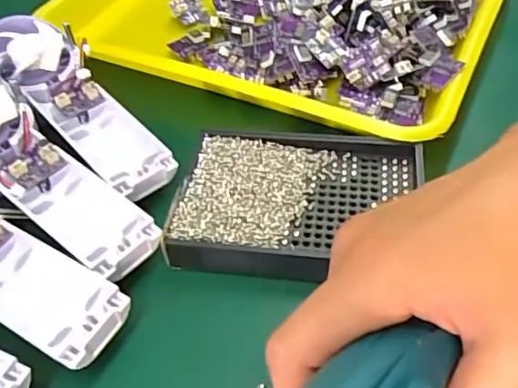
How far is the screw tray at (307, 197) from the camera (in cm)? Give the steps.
Edges: (193, 163), (420, 184)
Real size ≈ 13.0 cm
Apparent size = √((420 - 193)² + (184 - 163)²) = 228 px
Focal length ≈ 530 px
Distance = focal length · real size / apparent size = 530 · 13.0 / 228 = 30.2 cm
